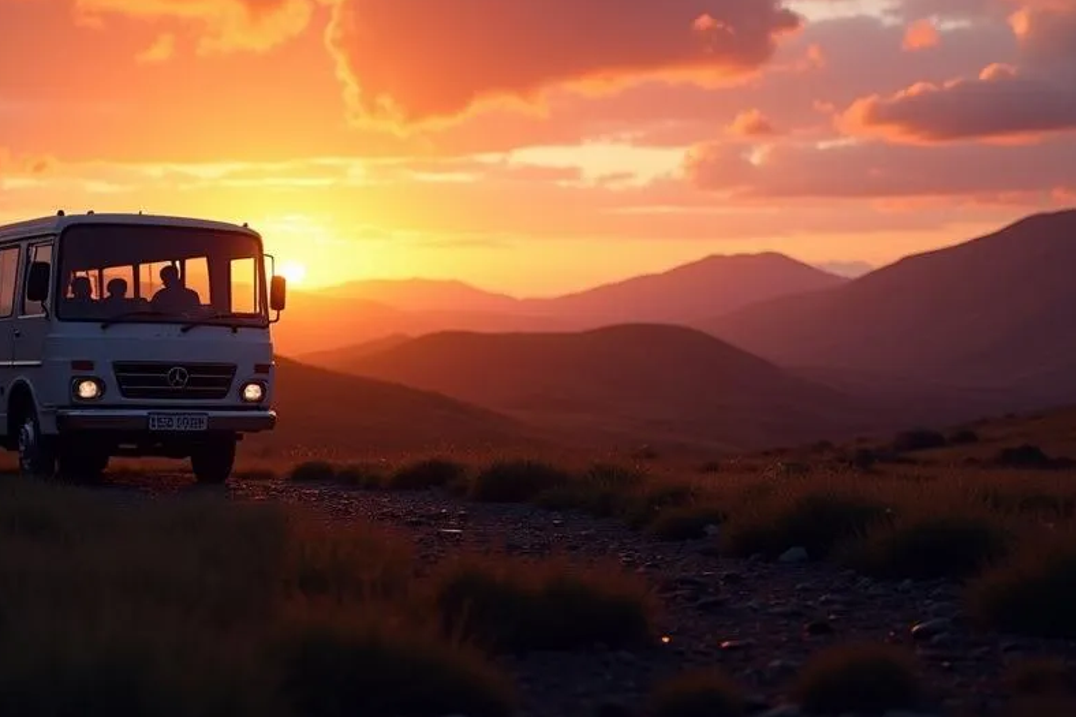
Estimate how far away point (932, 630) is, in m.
8.969
